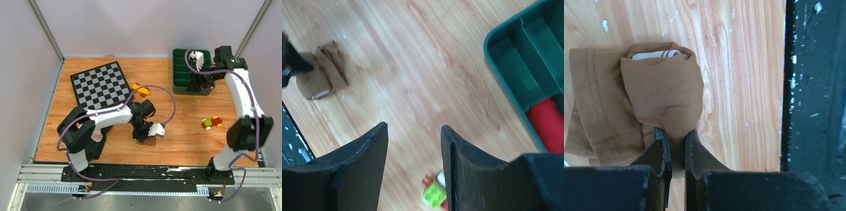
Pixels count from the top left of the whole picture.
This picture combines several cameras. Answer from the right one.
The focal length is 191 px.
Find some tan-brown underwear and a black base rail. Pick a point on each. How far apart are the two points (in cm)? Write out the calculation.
Tan-brown underwear: at (663, 88), depth ≈ 11.4 cm
Black base rail: at (826, 88), depth ≈ 18.8 cm
Difference in the image plane ≈ 15.6 cm
Depth difference = 18.8 - 11.4 = 7.4 cm
Total distance = sqrt(difference in the image plane^2 + depth difference^2) = sqrt(15.6^2 + 7.4^2) = 17.3 cm
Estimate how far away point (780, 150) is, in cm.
21.3
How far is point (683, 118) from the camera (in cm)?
11.7
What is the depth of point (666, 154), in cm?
9.1
